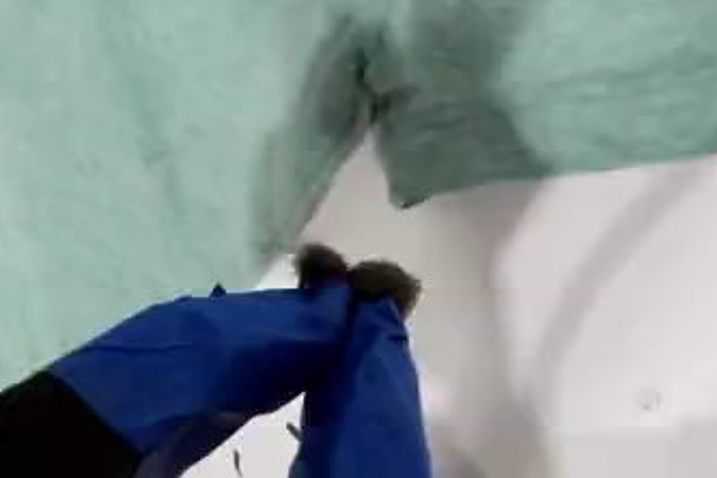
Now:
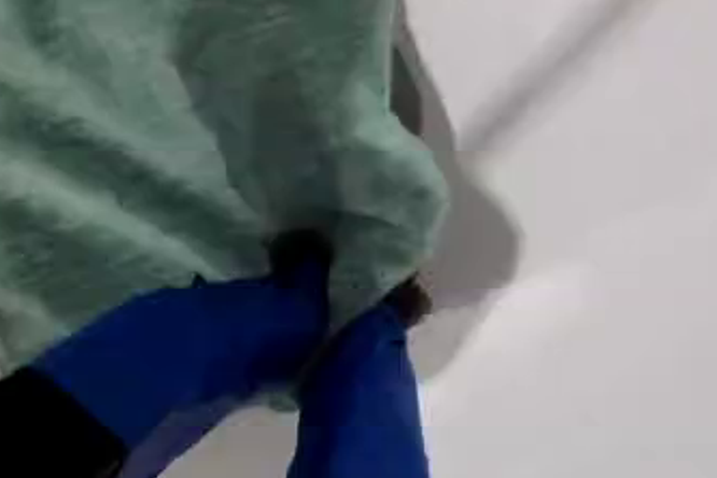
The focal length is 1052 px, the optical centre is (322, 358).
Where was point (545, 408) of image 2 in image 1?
out of view
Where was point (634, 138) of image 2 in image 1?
out of view
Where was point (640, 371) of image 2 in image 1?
out of view
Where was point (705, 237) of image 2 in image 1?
out of view
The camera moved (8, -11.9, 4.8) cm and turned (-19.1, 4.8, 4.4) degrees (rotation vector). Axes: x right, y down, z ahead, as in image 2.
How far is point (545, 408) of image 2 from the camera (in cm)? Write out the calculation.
Same point in image 1: out of view, so can't triangulate
Depth by eye ≈ 18.9 cm
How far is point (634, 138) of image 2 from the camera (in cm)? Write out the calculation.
Same point in image 1: out of view, so can't triangulate
Depth by eye ≈ 16.1 cm
